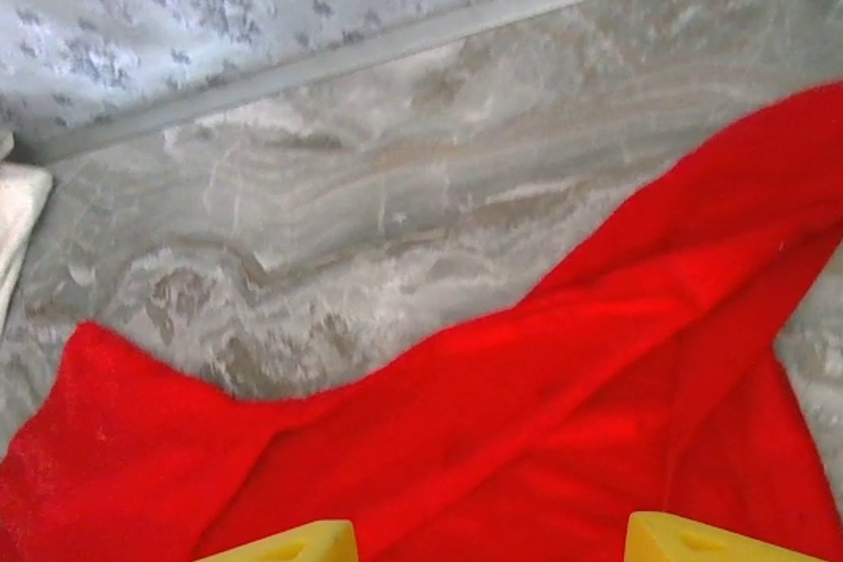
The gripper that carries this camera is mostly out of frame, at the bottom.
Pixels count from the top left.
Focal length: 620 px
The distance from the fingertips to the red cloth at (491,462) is 186 mm.
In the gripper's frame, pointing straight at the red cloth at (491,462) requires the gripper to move down.
